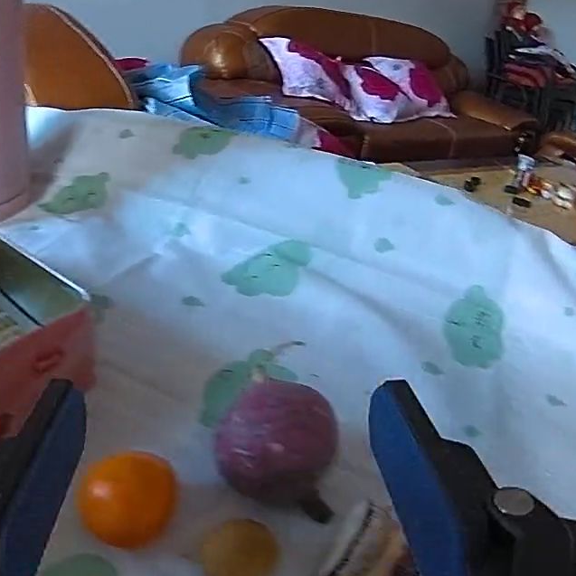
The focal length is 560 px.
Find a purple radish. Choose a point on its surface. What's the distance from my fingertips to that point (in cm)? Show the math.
Where the fingertips would meet: pixel (229, 397), depth ≈ 12.9 cm
Purple radish: pixel (275, 444), depth ≈ 19.2 cm
Ahead = object depth - fingertip depth = 19.2 - 12.9 = 6.3 cm
Right of the fingertips ≈ 1.7 cm
Down from the fingertips ≈ 3.6 cm
Straight-line distance = sqrt(ahead^2 + right^2 + down^2) = sqrt(6.3^2 + 1.7^2 + 3.6^2) = 7.5 cm
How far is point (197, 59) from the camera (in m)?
2.570
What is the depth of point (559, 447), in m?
0.247
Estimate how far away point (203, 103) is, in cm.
148.7
